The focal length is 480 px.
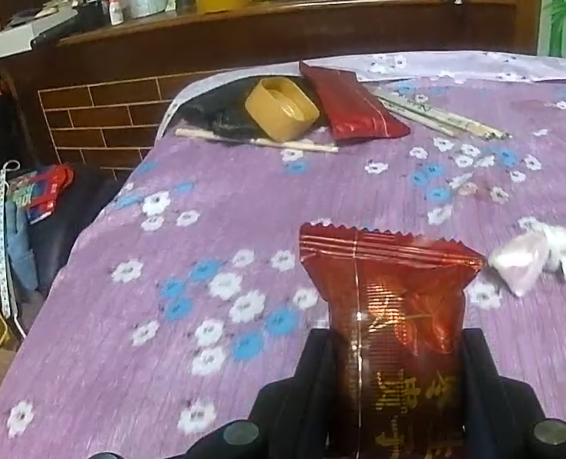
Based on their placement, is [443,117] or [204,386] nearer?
[204,386]

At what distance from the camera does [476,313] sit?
0.266 m

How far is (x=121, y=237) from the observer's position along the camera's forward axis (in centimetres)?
38.0

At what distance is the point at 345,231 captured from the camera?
12.0 cm

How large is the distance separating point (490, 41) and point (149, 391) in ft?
2.629

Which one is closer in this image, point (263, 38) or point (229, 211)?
point (229, 211)

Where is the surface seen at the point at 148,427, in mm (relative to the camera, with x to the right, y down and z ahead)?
(-79, 106, 237)

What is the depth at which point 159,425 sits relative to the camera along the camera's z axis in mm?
238

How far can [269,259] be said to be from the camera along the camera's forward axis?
1.116 ft

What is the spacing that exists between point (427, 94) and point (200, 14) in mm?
492

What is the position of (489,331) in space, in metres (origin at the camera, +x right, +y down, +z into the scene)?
(0.118, 0.061, 0.253)

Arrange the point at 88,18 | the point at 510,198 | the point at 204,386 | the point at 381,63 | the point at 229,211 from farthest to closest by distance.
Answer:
the point at 88,18, the point at 381,63, the point at 229,211, the point at 510,198, the point at 204,386

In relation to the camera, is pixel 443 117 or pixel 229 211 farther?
pixel 443 117

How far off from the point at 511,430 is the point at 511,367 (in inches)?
7.08

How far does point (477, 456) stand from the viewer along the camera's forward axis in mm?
80

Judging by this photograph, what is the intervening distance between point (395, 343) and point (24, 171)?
120.2cm

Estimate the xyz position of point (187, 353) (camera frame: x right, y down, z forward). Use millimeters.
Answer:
(-60, 74, 278)

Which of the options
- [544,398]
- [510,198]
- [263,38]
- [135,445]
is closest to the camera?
[544,398]

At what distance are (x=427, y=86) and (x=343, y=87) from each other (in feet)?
0.427

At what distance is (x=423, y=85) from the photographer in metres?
0.573

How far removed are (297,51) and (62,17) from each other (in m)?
0.579

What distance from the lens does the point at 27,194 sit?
3.149 feet

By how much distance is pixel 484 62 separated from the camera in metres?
0.595
